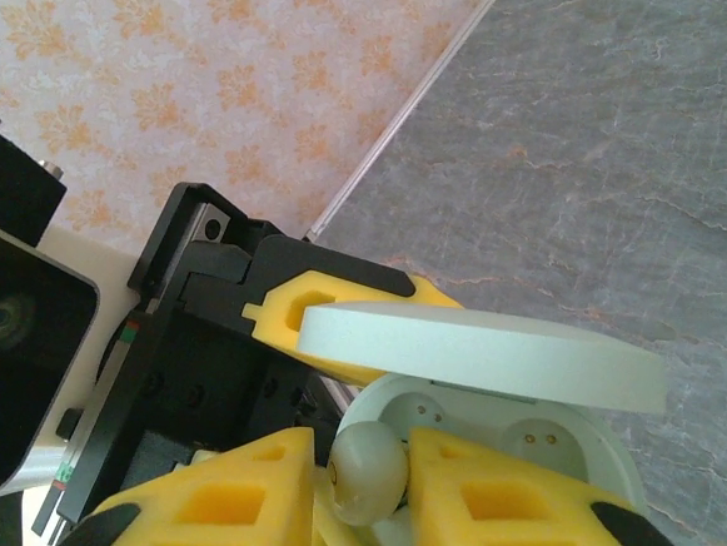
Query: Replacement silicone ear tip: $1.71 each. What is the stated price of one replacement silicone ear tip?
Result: $1.71
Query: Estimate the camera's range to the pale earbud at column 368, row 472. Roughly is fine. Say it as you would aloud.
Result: eighty-five millimetres
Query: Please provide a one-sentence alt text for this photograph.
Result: Yellow gripper fingers hold a pale earbud beside an open charging case above a grey marbled surface.
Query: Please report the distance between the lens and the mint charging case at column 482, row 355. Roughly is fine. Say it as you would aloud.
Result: sixty-four millimetres
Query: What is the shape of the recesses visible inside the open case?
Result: The recesses are rounded.
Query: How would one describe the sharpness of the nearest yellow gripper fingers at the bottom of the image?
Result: Slightly soft
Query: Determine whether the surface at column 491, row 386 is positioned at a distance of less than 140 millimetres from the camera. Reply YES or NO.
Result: YES
